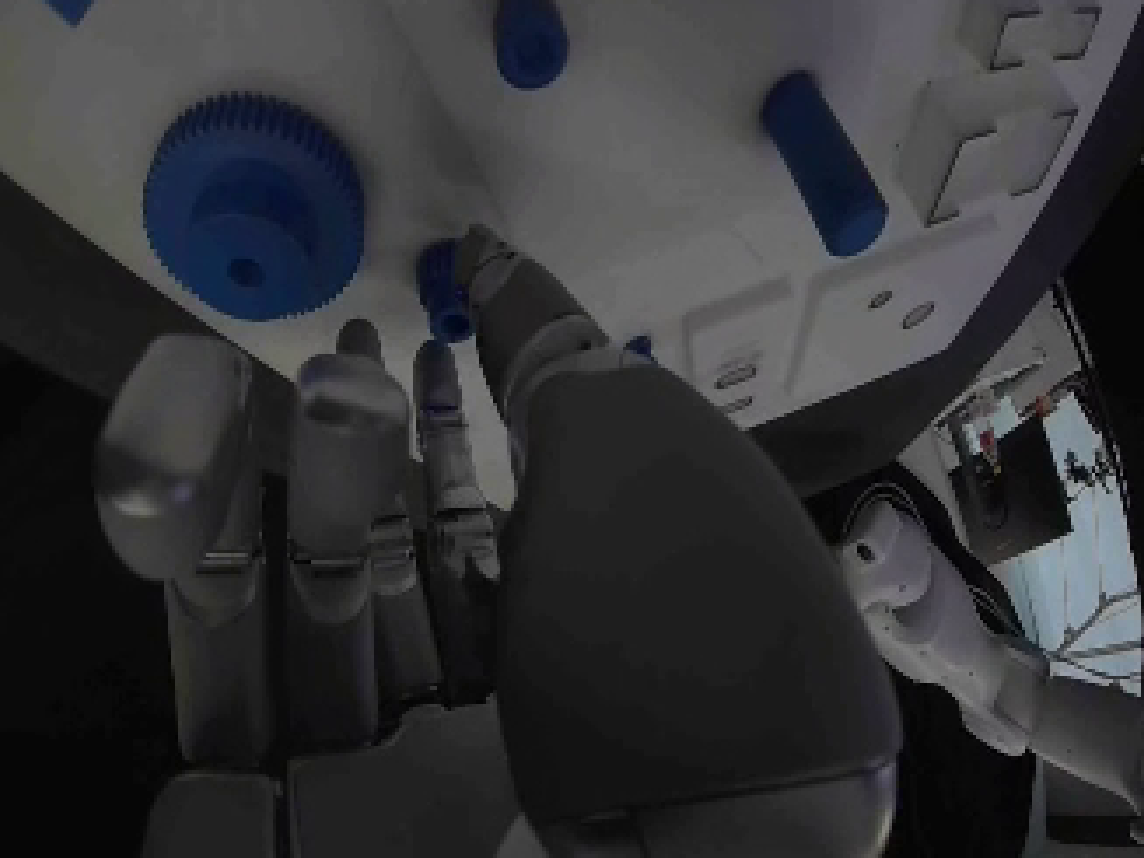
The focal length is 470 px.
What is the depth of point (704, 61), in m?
0.09
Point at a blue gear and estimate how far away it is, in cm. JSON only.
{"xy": [250, 204], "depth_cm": 9.5}
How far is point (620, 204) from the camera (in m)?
0.12
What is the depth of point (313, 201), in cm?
10.7
